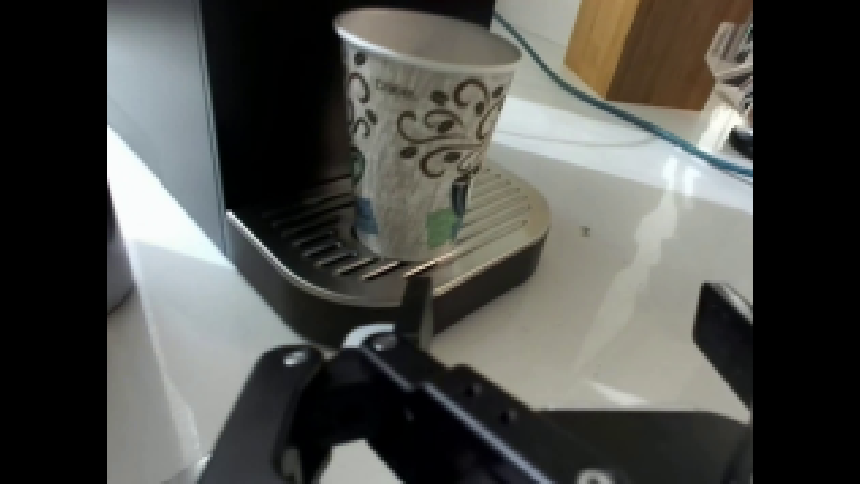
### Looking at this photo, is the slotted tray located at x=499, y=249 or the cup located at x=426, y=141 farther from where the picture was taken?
the slotted tray

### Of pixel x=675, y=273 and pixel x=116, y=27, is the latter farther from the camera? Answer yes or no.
no

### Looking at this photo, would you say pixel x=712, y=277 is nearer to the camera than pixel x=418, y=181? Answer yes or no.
no

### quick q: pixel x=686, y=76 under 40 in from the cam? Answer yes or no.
yes

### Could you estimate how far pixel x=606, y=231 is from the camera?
Depth: 16.2 in.

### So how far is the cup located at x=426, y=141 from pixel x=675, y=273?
They're about 10.1 in apart.

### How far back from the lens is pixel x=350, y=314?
Maybe 9.8 in.

